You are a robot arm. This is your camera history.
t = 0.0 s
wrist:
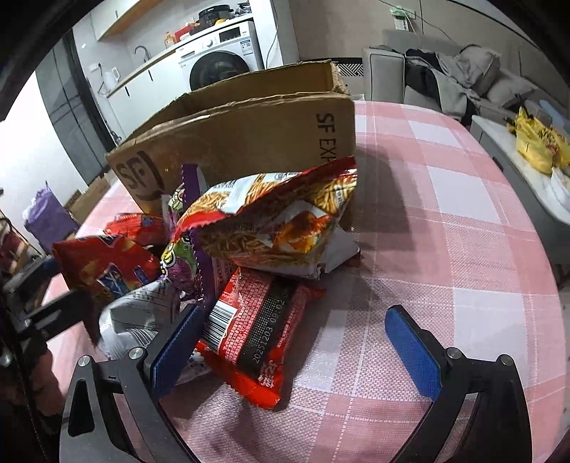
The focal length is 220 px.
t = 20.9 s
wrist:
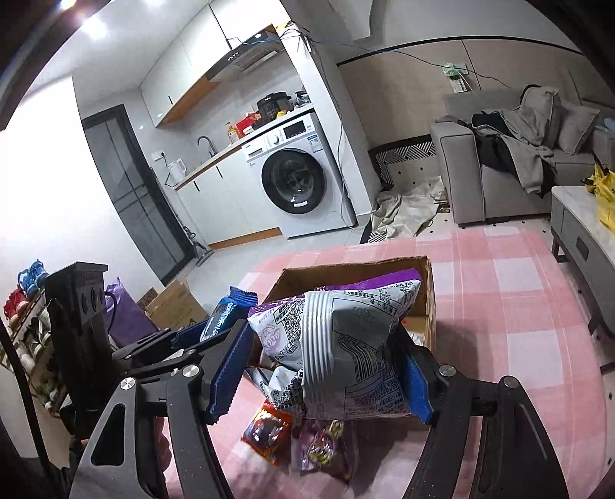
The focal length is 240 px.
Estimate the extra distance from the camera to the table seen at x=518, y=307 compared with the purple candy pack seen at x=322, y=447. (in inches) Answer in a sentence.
The additional distance from the camera to the table seen at x=518, y=307, beyond the purple candy pack seen at x=322, y=447, is 3.0 inches.
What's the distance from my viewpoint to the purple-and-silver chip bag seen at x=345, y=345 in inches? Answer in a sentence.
The purple-and-silver chip bag seen at x=345, y=345 lies at roughly 3.5 inches from the camera.
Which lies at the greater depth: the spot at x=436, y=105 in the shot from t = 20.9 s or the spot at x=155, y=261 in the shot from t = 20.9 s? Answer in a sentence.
For the spot at x=436, y=105 in the shot from t = 20.9 s versus the spot at x=155, y=261 in the shot from t = 20.9 s, the deeper object is the spot at x=155, y=261 in the shot from t = 20.9 s.
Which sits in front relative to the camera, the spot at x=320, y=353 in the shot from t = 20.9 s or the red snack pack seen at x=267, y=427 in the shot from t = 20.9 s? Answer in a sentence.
Between the spot at x=320, y=353 in the shot from t = 20.9 s and the red snack pack seen at x=267, y=427 in the shot from t = 20.9 s, the one more in the foreground is the spot at x=320, y=353 in the shot from t = 20.9 s.
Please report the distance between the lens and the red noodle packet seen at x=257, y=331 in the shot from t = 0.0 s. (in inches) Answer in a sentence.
The depth of the red noodle packet seen at x=257, y=331 in the shot from t = 0.0 s is 4.5 inches.
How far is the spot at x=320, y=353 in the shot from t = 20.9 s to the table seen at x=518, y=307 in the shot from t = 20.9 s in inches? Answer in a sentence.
The actual distance between the spot at x=320, y=353 in the shot from t = 20.9 s and the table seen at x=518, y=307 in the shot from t = 20.9 s is close to 14.2 inches.
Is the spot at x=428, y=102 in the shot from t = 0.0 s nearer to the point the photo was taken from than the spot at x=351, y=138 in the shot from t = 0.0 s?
Nope.
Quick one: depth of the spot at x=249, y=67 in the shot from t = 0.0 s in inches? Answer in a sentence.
The spot at x=249, y=67 in the shot from t = 0.0 s sits 47.5 inches from the camera.
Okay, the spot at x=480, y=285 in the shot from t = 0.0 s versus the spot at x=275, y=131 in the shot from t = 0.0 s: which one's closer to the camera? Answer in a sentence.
Of the spot at x=480, y=285 in the shot from t = 0.0 s and the spot at x=275, y=131 in the shot from t = 0.0 s, the shallower in depth is the spot at x=275, y=131 in the shot from t = 0.0 s.
